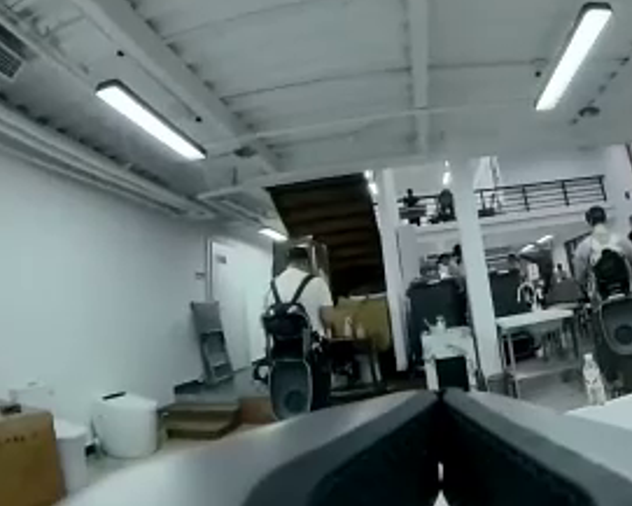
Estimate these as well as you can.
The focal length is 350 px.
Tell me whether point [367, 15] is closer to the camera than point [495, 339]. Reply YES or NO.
YES
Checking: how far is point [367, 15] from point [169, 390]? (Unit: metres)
4.17 m
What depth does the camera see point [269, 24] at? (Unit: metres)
1.98 m
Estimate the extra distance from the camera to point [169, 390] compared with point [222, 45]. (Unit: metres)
1.88 m
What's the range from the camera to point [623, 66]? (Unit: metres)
1.90 m
